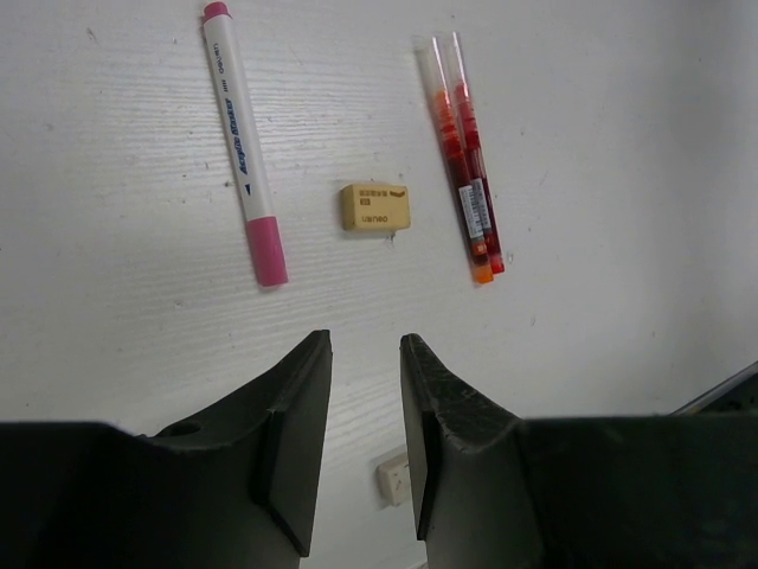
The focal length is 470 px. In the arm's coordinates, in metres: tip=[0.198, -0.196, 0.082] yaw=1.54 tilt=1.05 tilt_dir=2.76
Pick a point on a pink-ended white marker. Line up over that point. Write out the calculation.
Pink-ended white marker: at (227, 68)
Going straight down, the gripper lands at: (284, 335)
Offset right in the picture: about -0.031 m
Offset up in the picture: about 0.114 m
Picture right, in the arm's axes = (cos(yaw), sin(yaw)) = (cos(1.54), sin(1.54)) = (0.031, 1.000)
Picture up, in the arm's axes = (-sin(yaw), cos(yaw)) = (-1.000, 0.031)
Move = offset right * picture right + offset up * picture up = -0.031 * (0.031, 1.000) + 0.114 * (-1.000, 0.031) = (-0.115, -0.027) m
Goal = tip + move = (0.198, -0.196) + (-0.115, -0.027) = (0.083, -0.223) m
Length of the move = sqrt((-0.115)^2 + (-0.027)^2) = 0.118 m
Lined up before the move (within 0.02 m)? 0.118 >= 0.02, so no
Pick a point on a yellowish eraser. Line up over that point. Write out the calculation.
Yellowish eraser: at (372, 206)
Going straight down, the gripper lands at: (284, 335)
Offset right in the picture: about 0.039 m
Offset up in the picture: about 0.062 m
Picture right, in the arm's axes = (cos(yaw), sin(yaw)) = (cos(1.54), sin(1.54)) = (0.031, 1.000)
Picture up, in the arm's axes = (-sin(yaw), cos(yaw)) = (-1.000, 0.031)
Move = offset right * picture right + offset up * picture up = 0.039 * (0.031, 1.000) + 0.062 * (-1.000, 0.031) = (-0.061, 0.041) m
Goal = tip + move = (0.198, -0.196) + (-0.061, 0.041) = (0.137, -0.155) m
Length of the move = sqrt((-0.061)^2 + 0.041^2) = 0.073 m
Lined up before the move (within 0.02 m)? 0.073 >= 0.02, so no
